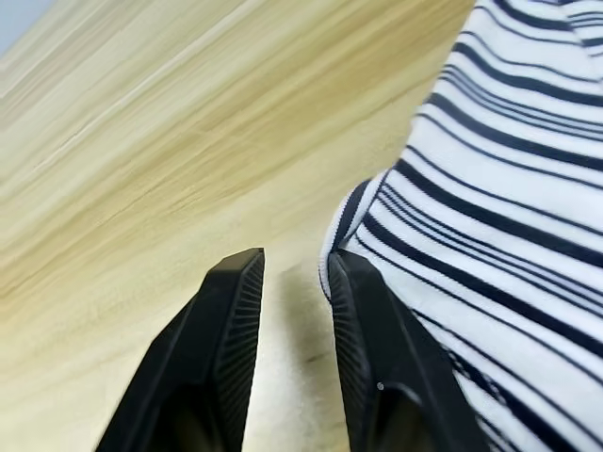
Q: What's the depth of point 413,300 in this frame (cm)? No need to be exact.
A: 9 cm
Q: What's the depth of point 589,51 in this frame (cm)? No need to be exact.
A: 10 cm
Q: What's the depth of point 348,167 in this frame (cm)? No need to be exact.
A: 12 cm
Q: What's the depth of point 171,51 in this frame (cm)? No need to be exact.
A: 22 cm
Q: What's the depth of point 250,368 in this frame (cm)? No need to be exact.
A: 7 cm
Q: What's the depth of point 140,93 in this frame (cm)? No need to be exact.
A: 21 cm
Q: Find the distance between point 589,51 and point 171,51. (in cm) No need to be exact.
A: 25 cm
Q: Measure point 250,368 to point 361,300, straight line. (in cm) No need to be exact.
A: 3 cm
